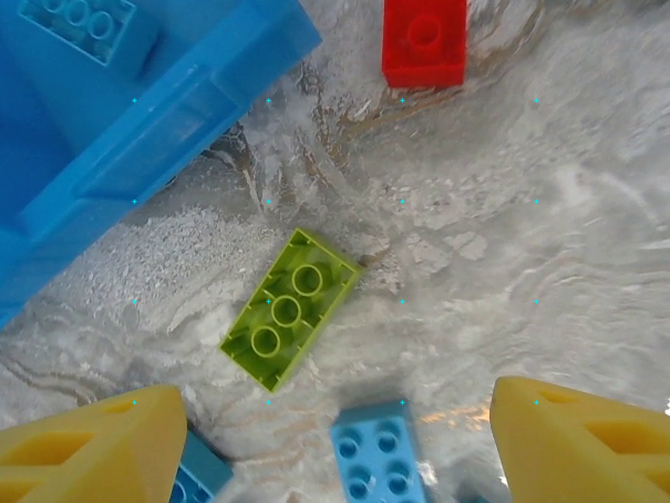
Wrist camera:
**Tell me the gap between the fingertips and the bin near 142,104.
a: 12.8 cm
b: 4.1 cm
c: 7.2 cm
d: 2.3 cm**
a

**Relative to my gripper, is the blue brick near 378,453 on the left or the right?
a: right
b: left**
a

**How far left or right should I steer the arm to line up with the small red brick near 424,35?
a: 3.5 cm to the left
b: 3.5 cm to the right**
b

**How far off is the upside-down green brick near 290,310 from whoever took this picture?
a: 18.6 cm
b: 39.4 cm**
a

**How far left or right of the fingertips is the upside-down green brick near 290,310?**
1.9 cm to the left

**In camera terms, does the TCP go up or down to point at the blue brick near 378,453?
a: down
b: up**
a

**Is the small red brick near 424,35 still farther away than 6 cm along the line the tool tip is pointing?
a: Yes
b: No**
a

